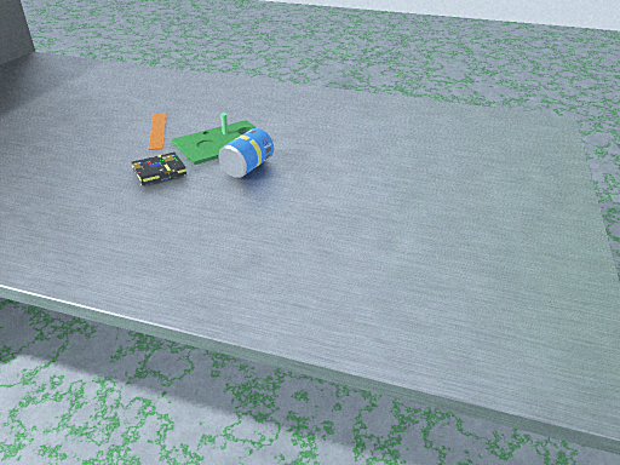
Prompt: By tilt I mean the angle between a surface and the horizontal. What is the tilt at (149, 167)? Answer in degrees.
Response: 1 deg.

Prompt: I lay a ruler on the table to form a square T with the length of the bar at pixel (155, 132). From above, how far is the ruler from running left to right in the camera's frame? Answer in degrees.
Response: 11 deg.

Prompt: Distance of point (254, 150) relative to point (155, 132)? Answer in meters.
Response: 0.331 metres.

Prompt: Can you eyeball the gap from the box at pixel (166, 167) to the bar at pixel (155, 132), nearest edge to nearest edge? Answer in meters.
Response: 0.068 metres.

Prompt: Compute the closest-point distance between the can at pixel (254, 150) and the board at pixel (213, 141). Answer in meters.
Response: 0.027 metres.

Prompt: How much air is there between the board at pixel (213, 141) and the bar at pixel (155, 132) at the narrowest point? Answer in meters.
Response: 0.019 metres.

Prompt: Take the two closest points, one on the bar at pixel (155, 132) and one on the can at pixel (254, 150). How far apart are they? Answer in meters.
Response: 0.186 metres.

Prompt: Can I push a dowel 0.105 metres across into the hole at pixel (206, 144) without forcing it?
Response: No.

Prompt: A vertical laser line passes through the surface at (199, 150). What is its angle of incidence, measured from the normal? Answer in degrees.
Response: 5 deg.

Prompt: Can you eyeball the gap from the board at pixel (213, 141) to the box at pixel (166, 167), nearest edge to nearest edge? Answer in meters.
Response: 0.026 metres.

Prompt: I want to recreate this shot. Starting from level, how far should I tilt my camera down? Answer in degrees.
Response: 36 deg.

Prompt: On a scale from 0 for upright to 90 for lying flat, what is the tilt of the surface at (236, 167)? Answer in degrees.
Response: 0 deg.

